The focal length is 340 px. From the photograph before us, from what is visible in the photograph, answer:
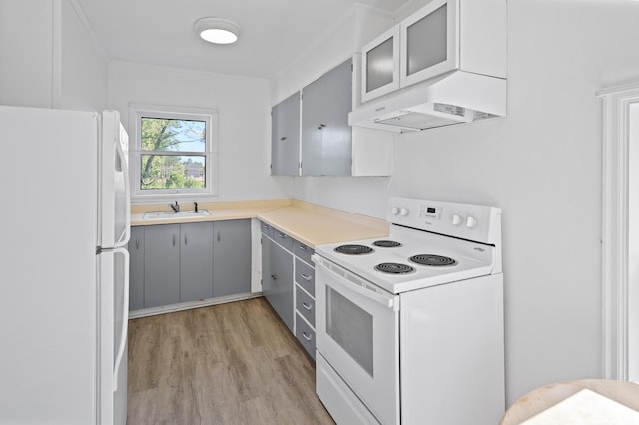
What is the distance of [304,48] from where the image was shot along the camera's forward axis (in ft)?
9.90

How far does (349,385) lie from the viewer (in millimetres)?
1664

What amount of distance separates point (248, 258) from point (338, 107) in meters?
1.86

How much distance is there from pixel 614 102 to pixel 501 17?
0.67 metres

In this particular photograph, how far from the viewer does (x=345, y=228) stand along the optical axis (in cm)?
266

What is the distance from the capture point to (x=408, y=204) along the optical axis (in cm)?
208

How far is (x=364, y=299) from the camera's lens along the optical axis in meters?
1.51

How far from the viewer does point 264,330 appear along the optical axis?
2898 millimetres

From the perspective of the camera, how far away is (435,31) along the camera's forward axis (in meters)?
1.57

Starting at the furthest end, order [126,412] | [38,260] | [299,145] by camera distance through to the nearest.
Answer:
[299,145], [126,412], [38,260]

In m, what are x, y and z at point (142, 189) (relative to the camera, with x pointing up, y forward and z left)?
(0.25, 3.60, 1.87)

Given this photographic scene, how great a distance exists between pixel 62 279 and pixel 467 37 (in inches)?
72.4

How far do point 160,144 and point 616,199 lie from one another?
379cm

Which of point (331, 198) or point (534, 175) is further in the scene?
point (331, 198)

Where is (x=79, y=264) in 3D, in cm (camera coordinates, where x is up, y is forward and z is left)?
(-18, 117, 82)

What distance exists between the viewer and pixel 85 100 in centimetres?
241

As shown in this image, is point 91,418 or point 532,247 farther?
point 532,247

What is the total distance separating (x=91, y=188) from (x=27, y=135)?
0.82 ft

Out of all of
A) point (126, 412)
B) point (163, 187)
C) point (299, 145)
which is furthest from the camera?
point (163, 187)

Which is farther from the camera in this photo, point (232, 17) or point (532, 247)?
point (232, 17)

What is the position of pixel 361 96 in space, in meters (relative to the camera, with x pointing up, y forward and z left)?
(0.73, 2.13, -0.27)

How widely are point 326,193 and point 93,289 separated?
2430 mm

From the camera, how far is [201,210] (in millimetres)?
3795
